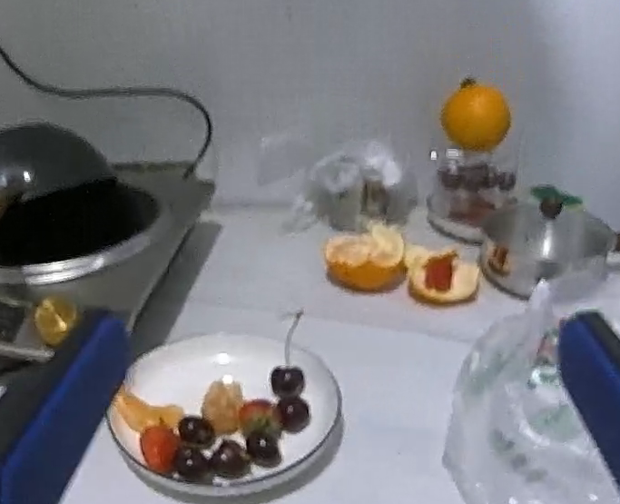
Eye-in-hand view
Prompt: What's the camera depth reading for pixel column 585, row 11? Use centimetres. Number only.
Response: 75.7

Prompt: Depth ordering question: pixel column 102, row 7 in front of pixel column 225, row 311 relative to the camera?
Response: No

Prompt: What's nearer the camera in this picture, pixel column 233, row 444 or pixel column 457, row 34?
Response: pixel column 233, row 444

Prompt: Give the depth of pixel column 32, row 323 relative to the camera. Use centimetres. Number only.
Response: 44.4

